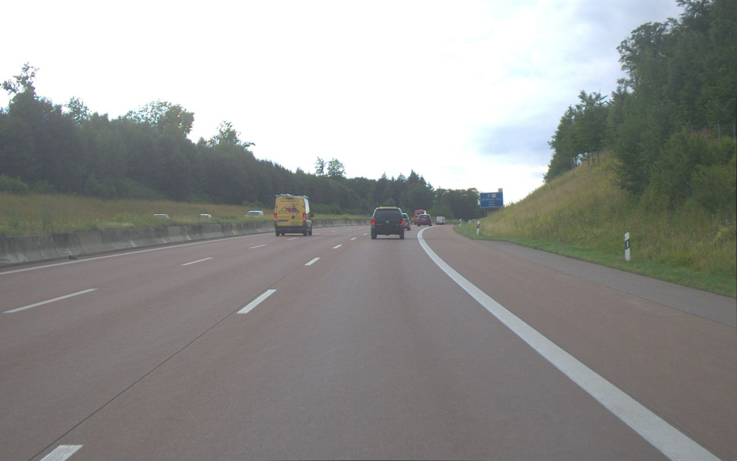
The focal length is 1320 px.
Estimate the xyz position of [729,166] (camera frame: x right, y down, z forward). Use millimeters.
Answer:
(13425, -2183, 48505)

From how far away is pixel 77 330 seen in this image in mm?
16578

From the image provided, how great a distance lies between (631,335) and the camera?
16268mm

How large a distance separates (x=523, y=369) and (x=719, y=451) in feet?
14.4

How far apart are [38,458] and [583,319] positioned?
11.6 metres

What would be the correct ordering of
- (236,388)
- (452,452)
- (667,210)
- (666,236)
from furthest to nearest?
(667,210) → (666,236) → (236,388) → (452,452)

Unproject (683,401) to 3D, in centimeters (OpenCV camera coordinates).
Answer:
(257, 141, 1063)

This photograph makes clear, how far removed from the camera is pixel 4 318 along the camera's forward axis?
59.8 feet

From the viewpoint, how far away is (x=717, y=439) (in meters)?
8.80

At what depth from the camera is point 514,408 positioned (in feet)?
33.6

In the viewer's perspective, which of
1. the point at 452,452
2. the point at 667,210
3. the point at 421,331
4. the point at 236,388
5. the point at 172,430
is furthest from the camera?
the point at 667,210

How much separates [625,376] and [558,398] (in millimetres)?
1693

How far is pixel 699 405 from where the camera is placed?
1039cm

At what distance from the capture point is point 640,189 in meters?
62.1

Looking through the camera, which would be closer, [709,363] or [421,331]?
[709,363]

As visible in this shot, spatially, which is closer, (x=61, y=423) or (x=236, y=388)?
(x=61, y=423)

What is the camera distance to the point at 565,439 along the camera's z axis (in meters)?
8.84

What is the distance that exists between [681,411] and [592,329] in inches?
276

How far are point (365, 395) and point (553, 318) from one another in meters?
8.23

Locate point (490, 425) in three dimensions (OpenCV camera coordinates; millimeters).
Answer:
(893, 1420, 9414)

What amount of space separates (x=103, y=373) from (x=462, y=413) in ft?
12.7

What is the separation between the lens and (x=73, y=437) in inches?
348
